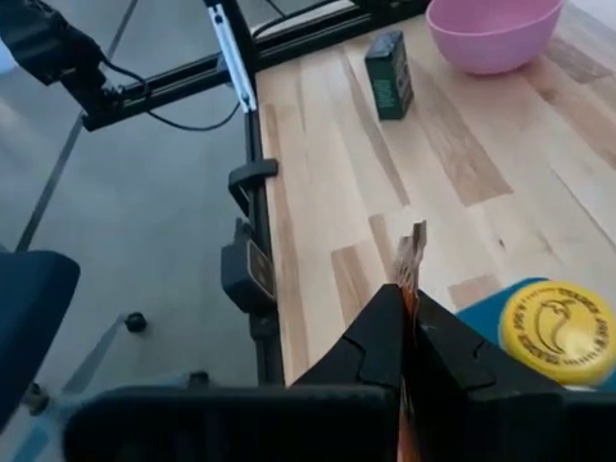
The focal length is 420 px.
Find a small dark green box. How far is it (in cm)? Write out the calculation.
Pixel: (386, 62)
Edge pixels: (381, 33), (396, 118)
Apparent span = √((396 − 381)² + (118 − 33)²) = 86 px
Real span ≈ 9.1 cm
Distance from the camera = focal length × real span / apparent span = 420 × 9.1 / 86 = 44.4 cm
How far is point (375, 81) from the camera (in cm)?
45.2
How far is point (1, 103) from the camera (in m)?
3.254
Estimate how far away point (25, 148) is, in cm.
265.6
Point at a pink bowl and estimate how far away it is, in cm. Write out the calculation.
Pixel: (498, 45)
Edge pixels: (433, 37), (551, 37)
Apparent span = 551 − 433 = 118 px
Real span ≈ 12.7 cm
Distance from the camera = focal length × real span / apparent span = 420 × 12.7 / 118 = 45.2 cm
